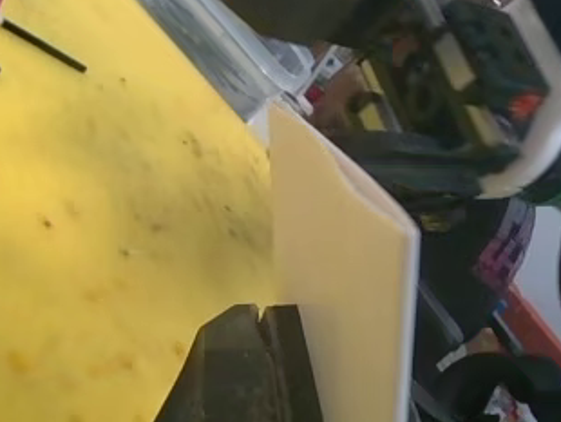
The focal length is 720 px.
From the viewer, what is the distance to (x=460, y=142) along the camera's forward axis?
23.1cm

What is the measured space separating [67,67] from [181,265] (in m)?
0.109

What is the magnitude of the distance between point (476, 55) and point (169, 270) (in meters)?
0.135

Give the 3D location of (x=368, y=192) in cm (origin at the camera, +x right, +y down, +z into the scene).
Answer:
(0.7, -0.1, 6.2)

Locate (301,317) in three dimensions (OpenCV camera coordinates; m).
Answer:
(0.002, 0.012, 0.078)

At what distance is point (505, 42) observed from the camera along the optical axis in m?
0.233

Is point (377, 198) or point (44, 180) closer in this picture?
point (377, 198)

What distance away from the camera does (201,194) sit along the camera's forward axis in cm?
35.0

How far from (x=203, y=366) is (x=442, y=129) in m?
0.179

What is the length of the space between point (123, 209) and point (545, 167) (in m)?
0.156

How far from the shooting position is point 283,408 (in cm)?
6.7

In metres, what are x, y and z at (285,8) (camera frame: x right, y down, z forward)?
(0.001, -0.063, 0.231)

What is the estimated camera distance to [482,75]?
0.225m

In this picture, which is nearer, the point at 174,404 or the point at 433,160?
the point at 174,404

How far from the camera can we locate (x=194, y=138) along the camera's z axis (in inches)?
15.24

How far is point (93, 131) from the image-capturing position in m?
0.303

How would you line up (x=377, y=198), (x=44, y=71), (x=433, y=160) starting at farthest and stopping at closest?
(x=44, y=71), (x=433, y=160), (x=377, y=198)

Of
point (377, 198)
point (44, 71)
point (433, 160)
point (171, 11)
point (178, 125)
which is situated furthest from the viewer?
point (171, 11)

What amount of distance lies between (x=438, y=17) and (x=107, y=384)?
0.156m

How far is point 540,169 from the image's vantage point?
24.9cm

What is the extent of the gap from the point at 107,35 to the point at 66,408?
25.3 cm

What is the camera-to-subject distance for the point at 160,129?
360 millimetres

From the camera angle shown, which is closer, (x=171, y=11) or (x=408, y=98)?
(x=408, y=98)
